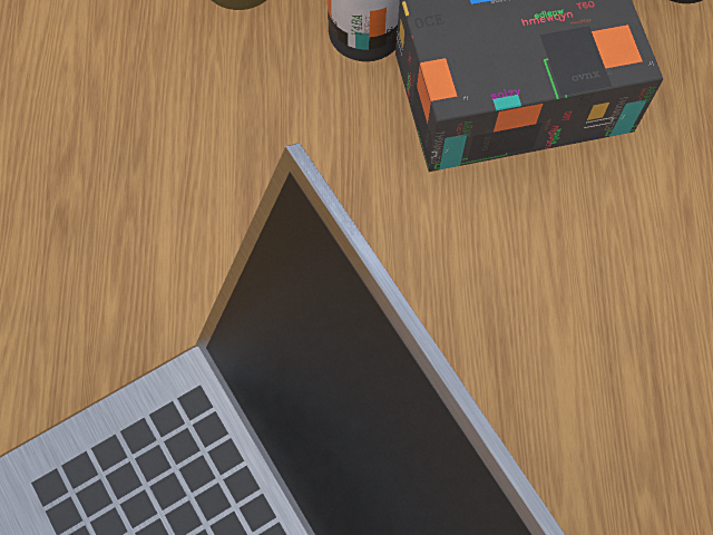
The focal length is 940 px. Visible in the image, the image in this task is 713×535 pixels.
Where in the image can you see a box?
(521, 75)

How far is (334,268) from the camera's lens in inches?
17.09

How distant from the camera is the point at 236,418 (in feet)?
1.86

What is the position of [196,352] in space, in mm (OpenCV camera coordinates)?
(-98, 52, 581)

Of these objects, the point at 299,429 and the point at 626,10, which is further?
the point at 626,10

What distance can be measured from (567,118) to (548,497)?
24.1 cm

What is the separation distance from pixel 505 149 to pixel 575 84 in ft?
0.23

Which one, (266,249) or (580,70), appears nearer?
(266,249)

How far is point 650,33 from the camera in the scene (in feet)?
2.25

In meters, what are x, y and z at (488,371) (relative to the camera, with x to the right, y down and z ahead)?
(0.083, 0.065, 0.590)

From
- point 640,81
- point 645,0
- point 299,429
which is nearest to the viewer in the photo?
point 299,429

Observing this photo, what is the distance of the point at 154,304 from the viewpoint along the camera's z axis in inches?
23.82

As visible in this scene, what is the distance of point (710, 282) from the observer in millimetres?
613

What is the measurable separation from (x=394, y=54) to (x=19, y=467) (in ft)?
1.22

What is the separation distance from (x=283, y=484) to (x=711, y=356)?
280mm

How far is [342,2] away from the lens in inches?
24.48

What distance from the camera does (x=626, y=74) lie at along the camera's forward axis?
1.946 ft

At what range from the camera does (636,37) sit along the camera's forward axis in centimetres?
60.4
